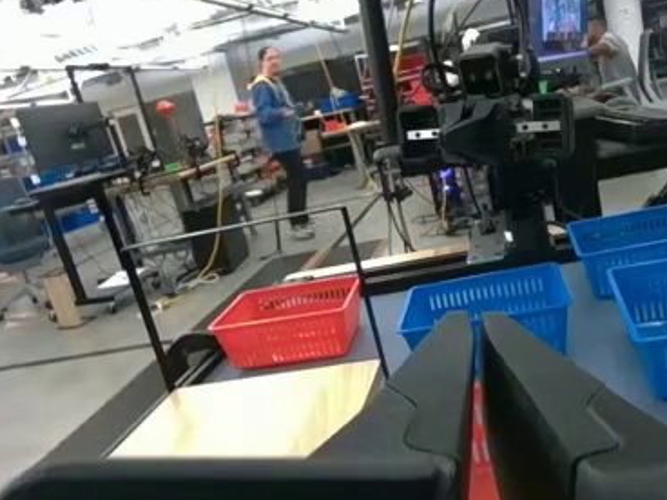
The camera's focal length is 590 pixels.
Query: dist the surface at (x=522, y=89) to the surface at (x=193, y=80) (meters)?
Result: I'd say 4.756 m.
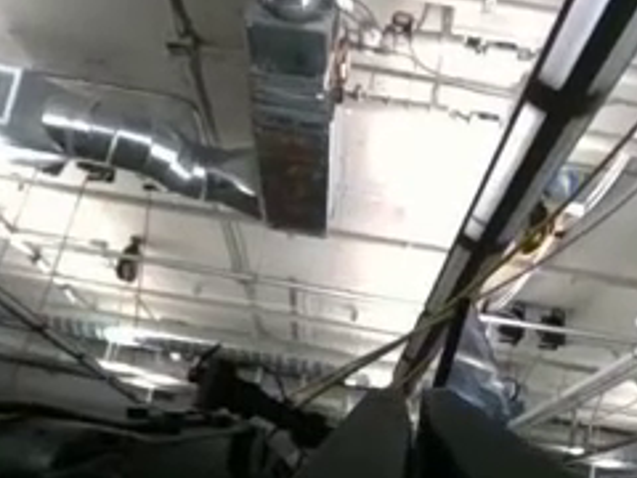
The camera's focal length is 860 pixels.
Query: dist the surface at (x=27, y=104) to the surface at (x=277, y=118) (meters)?
Result: I'd say 0.978 m.
